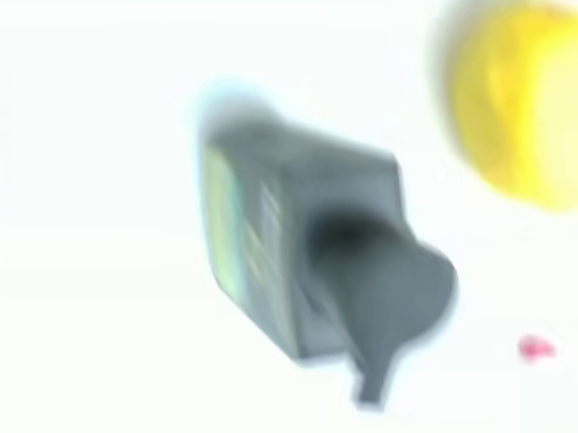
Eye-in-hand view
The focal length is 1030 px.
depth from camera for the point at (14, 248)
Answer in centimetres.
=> Approximately 36.1 centimetres.
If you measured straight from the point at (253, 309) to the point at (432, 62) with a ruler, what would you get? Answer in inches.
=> Approximately 5.0 inches.
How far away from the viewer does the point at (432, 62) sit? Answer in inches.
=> Approximately 15.8 inches.
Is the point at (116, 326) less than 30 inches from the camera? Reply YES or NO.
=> YES.
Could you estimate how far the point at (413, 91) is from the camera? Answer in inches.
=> Approximately 15.8 inches.
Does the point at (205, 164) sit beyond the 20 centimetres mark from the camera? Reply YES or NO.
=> YES.
